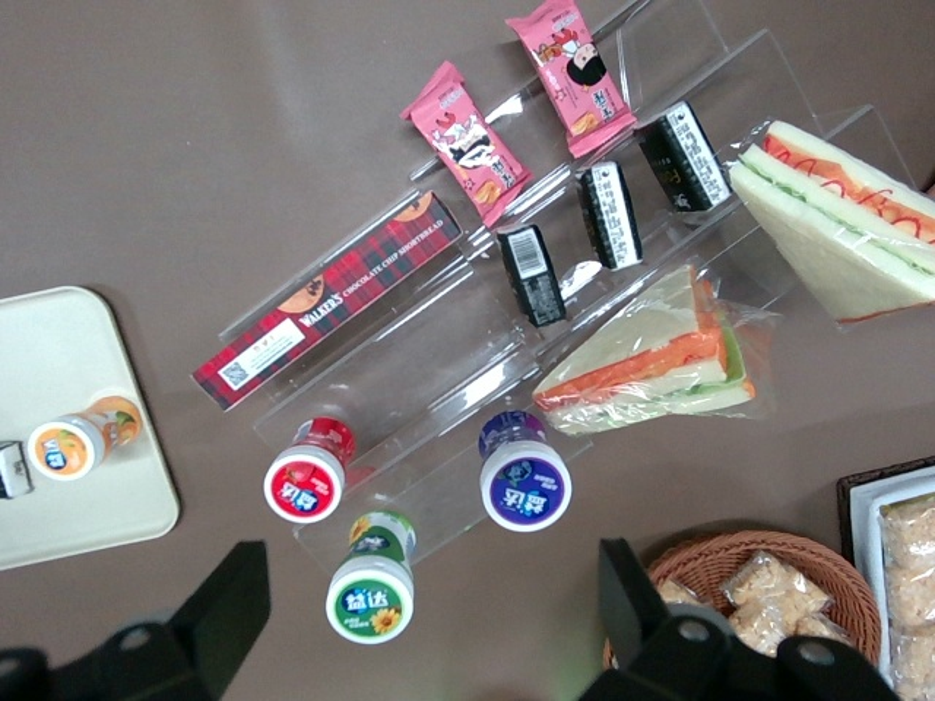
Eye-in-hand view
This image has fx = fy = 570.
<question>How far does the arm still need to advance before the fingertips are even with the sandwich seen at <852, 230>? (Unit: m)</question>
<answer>The sandwich seen at <852, 230>: 0.187 m.</answer>
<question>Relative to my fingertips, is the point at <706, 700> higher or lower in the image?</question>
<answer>In the image, the point at <706, 700> appears lower than the fingertips.</answer>
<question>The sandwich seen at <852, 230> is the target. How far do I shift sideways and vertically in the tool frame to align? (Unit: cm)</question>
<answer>It's 23.0 cm right and 10.2 cm up.</answer>
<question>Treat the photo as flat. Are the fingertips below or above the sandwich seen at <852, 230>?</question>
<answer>In the photo, the fingertips are below the sandwich seen at <852, 230>.</answer>
